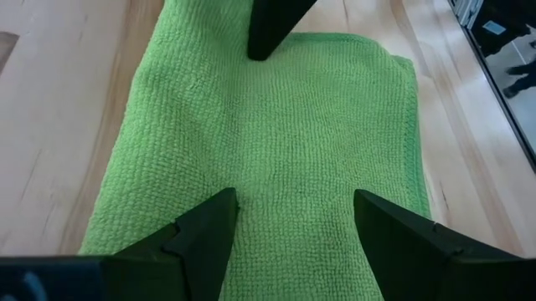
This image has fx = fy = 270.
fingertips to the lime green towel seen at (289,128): 1 mm left, 20 mm up, 38 mm forward
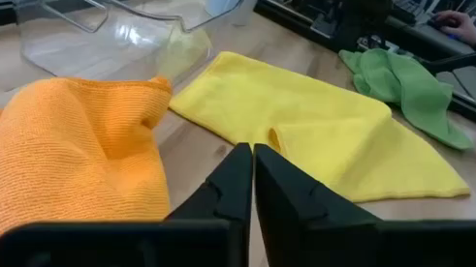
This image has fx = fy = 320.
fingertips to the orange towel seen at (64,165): 89 mm left, 27 mm down, 37 mm forward
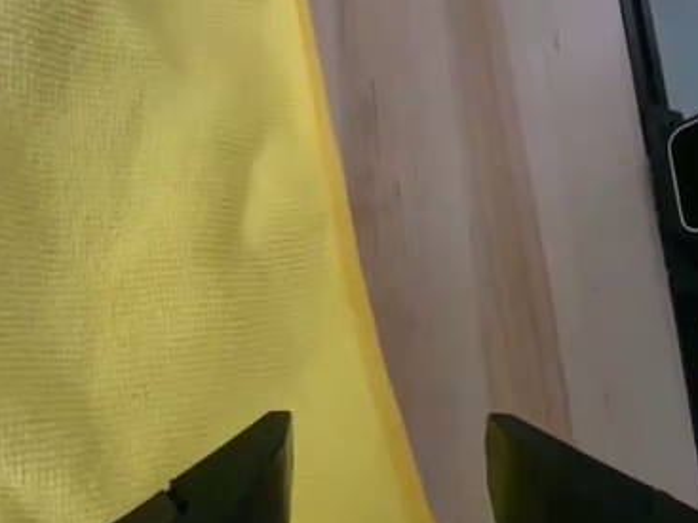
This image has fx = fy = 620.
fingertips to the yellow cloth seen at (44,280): 76 mm left, 18 mm up, 39 mm forward
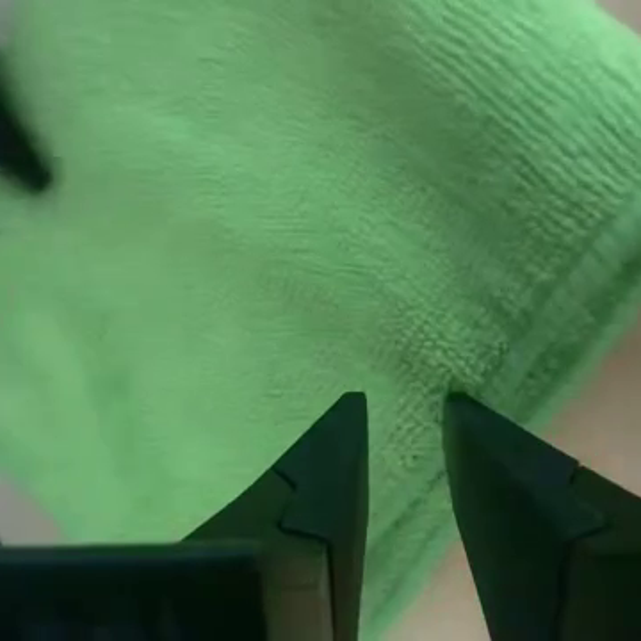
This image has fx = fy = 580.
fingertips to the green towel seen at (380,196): 7 mm left, 38 mm up, 23 mm forward
